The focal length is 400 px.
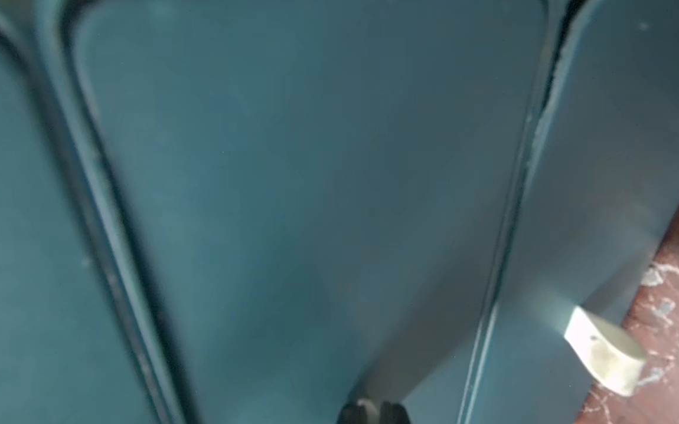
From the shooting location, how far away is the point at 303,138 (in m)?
0.06

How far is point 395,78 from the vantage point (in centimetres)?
6.2

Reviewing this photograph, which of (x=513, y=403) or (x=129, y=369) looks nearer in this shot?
(x=129, y=369)

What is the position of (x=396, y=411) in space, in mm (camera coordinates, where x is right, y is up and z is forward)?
(13, -41, 88)

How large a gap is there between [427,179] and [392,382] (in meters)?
0.05

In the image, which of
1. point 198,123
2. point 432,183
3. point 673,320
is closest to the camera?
point 198,123

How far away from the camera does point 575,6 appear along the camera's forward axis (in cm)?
6.9

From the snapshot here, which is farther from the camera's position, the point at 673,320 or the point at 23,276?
the point at 673,320

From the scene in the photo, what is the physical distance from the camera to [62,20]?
44mm

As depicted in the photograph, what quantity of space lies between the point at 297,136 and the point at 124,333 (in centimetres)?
3.8

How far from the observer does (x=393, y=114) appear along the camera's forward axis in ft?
0.21

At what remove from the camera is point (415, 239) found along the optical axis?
79 millimetres

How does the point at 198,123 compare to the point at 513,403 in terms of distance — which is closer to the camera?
the point at 198,123

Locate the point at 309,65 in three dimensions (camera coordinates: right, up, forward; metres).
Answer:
(-0.004, 0.019, 0.056)

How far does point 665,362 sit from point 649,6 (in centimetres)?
12.3

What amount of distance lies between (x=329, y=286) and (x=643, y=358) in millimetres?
93

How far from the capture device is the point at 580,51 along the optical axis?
7.2 cm

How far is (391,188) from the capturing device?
0.233 feet

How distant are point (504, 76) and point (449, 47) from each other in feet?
0.05

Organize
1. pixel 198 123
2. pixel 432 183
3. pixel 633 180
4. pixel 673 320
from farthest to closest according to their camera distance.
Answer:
pixel 673 320 → pixel 633 180 → pixel 432 183 → pixel 198 123

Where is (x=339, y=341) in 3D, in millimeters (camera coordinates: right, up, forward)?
(0, -25, 83)

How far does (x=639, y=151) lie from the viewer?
0.316 ft
